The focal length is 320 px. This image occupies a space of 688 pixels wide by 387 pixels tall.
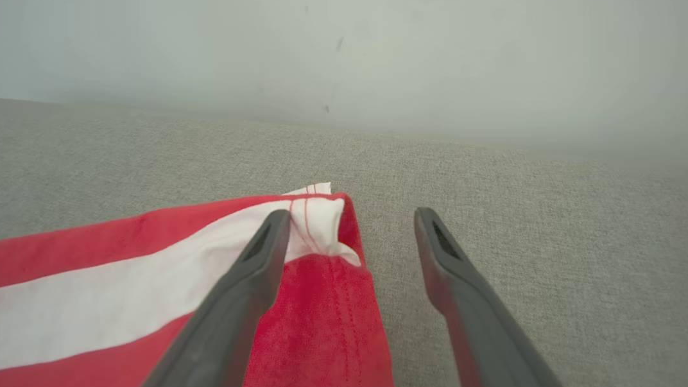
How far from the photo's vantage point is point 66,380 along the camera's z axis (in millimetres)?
154

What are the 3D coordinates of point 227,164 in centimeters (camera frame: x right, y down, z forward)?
(-9.1, -2.2, 25.1)

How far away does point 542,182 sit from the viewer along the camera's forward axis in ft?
0.67

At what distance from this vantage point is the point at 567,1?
0.860ft

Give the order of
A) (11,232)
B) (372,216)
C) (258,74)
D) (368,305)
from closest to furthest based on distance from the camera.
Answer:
(368,305), (372,216), (11,232), (258,74)

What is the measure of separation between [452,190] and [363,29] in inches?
8.44

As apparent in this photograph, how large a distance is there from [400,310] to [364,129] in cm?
30.8

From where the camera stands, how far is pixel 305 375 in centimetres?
14.5

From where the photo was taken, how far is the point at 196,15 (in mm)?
368

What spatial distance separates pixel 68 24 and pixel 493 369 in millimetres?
593

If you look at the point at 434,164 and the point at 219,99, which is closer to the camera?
the point at 434,164

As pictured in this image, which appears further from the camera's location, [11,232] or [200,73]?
[200,73]

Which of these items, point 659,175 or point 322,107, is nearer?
point 659,175

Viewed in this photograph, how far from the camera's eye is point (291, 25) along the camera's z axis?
34.7 centimetres

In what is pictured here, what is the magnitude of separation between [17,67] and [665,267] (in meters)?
0.82

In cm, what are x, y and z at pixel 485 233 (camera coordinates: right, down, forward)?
(8.3, 2.4, 17.9)

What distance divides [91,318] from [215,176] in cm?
11.5

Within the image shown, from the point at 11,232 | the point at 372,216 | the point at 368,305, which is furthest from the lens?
the point at 11,232

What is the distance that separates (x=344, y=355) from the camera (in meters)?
0.15

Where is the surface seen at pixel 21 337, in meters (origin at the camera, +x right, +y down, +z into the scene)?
(-0.182, 0.081, 0.171)

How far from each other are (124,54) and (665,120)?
66.1cm

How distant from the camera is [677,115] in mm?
298

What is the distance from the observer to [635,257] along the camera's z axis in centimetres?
15.8
